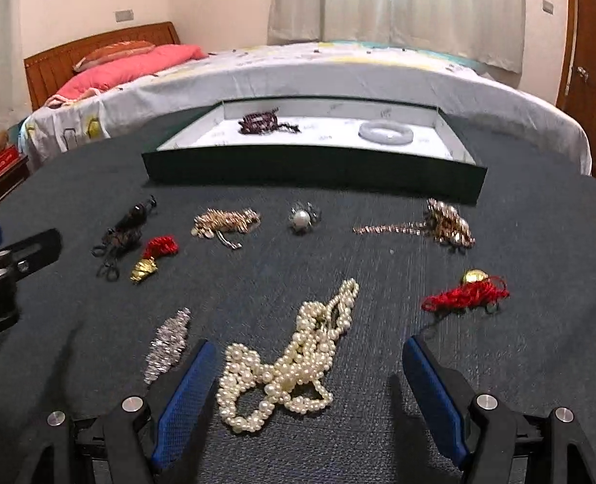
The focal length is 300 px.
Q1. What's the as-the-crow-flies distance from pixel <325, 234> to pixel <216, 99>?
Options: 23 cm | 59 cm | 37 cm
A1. 59 cm

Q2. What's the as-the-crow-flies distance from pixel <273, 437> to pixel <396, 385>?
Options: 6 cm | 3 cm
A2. 6 cm

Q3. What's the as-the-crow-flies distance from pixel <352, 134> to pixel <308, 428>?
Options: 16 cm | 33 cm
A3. 33 cm

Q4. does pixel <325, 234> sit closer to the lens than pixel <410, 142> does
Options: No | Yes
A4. Yes

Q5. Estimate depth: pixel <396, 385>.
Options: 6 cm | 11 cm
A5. 11 cm

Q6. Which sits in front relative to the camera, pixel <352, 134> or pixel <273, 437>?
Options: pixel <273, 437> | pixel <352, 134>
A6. pixel <273, 437>

